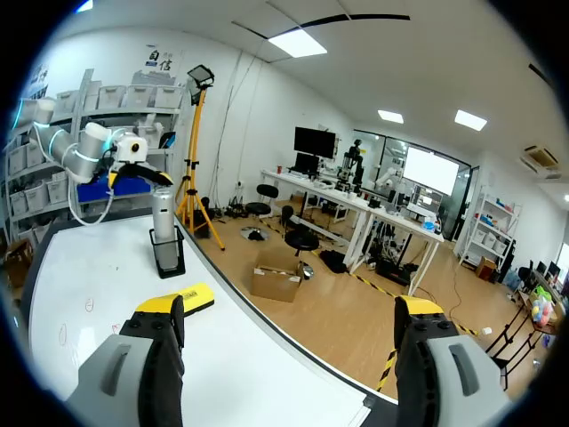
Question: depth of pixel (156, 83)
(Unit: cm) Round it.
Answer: 116cm

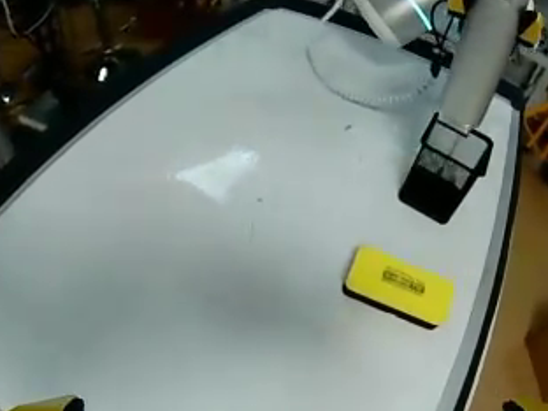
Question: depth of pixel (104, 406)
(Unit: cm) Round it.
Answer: 28cm

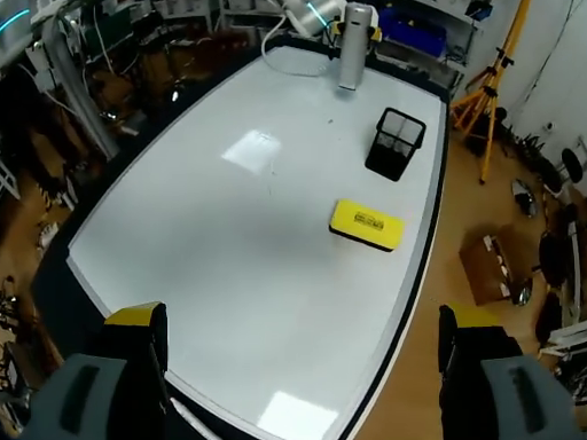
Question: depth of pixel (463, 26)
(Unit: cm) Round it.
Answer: 115cm

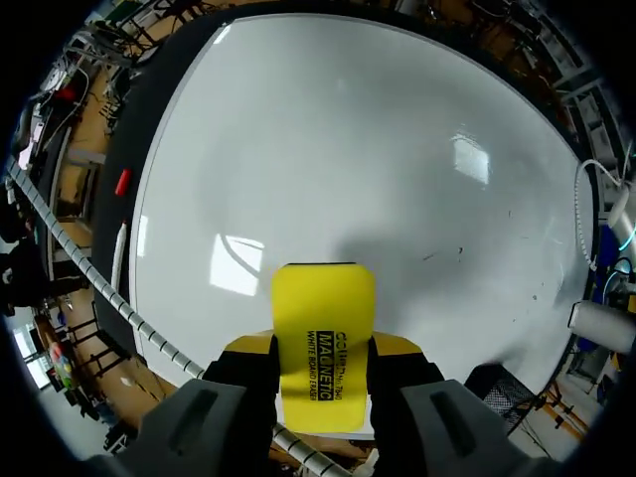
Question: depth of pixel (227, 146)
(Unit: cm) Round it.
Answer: 18cm

